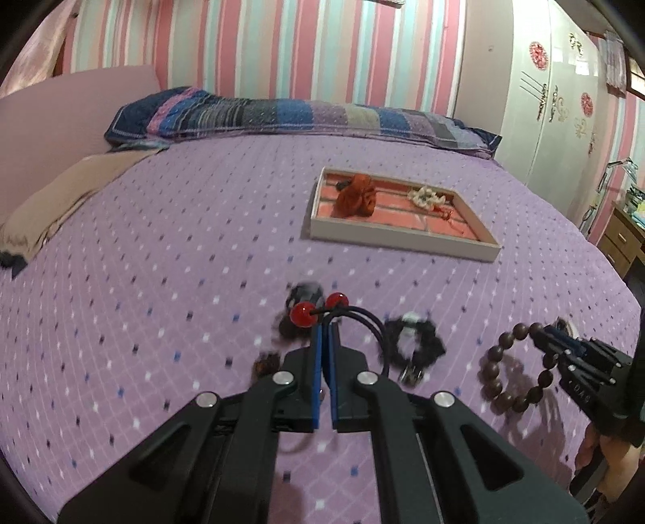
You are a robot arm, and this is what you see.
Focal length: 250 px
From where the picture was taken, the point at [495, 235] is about 451 millimetres away.
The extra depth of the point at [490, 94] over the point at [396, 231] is 703 millimetres.
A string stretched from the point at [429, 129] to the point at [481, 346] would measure 1264 millimetres.
